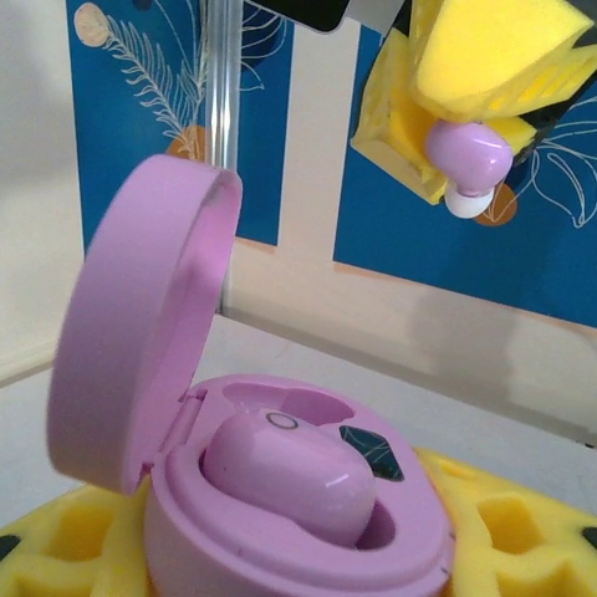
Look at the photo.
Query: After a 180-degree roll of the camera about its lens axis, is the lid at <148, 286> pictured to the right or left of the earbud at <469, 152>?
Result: right
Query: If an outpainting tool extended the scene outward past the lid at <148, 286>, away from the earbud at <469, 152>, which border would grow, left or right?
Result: left
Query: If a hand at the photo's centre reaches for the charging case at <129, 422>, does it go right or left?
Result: left
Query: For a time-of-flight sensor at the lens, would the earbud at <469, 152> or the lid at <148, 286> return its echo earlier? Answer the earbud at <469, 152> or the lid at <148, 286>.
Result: the lid
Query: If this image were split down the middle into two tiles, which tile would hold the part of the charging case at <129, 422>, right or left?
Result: left
